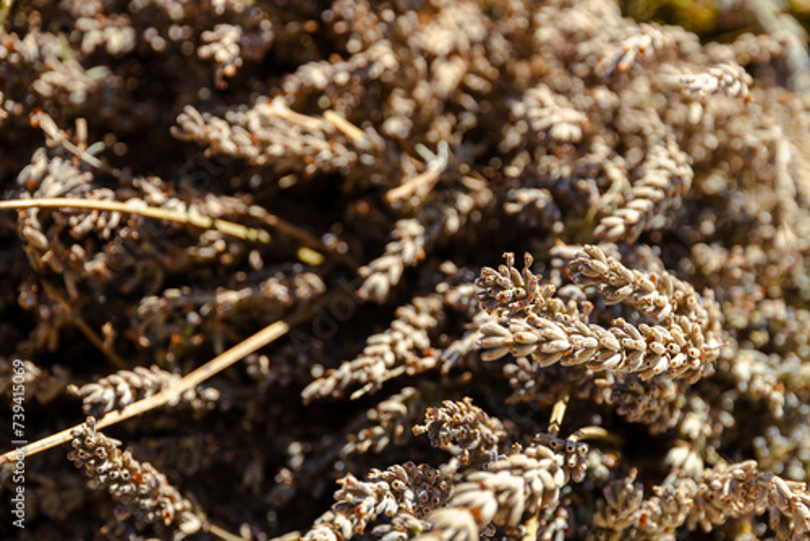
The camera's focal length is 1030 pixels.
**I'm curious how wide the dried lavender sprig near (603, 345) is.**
0.011 m

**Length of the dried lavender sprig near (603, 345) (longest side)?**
0.050 m

